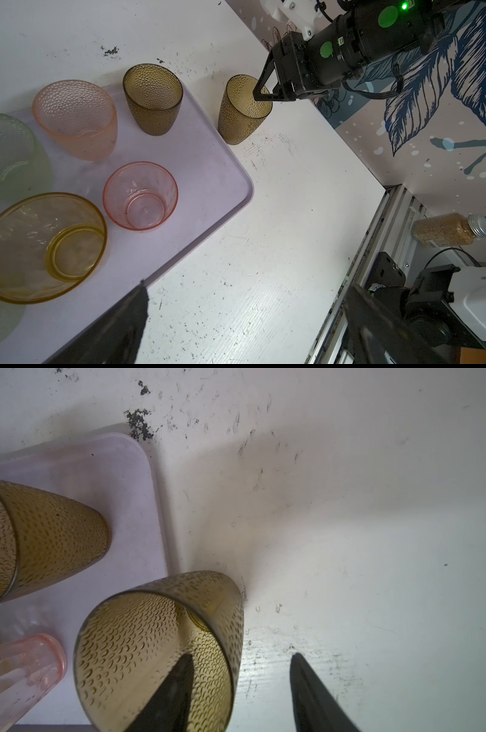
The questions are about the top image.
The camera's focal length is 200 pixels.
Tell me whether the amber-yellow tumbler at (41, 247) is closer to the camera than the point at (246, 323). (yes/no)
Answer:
yes
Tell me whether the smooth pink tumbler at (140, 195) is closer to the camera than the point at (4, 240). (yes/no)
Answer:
no
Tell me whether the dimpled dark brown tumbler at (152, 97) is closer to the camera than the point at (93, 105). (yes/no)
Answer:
no
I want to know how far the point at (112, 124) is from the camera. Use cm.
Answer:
Looks like 24.4 cm.
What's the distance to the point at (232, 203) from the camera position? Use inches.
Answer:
I'd say 13.6 in.
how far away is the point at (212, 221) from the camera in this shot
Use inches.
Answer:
Maybe 12.7 in.
